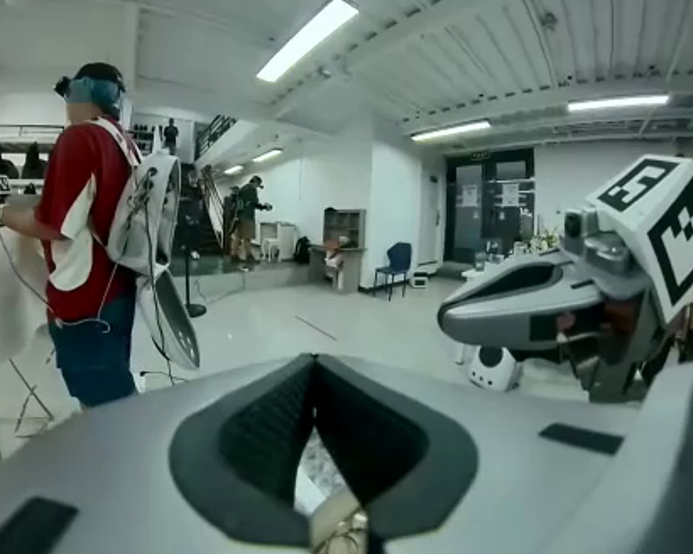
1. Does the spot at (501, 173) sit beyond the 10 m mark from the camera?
No
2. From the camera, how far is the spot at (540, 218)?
About 4.01 m
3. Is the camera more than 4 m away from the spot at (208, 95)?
No
